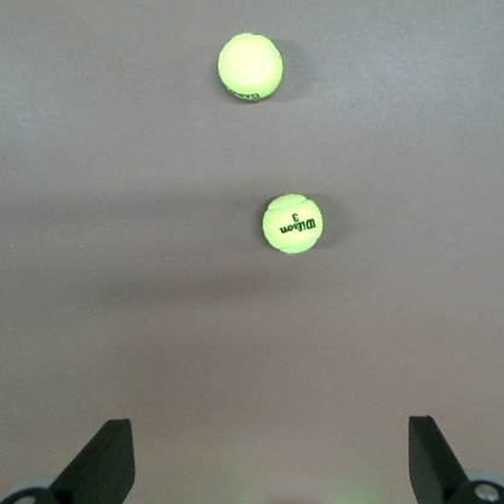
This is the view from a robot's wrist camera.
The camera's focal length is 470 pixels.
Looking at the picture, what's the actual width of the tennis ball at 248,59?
6.7 cm.
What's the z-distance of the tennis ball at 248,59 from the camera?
48.0 cm.
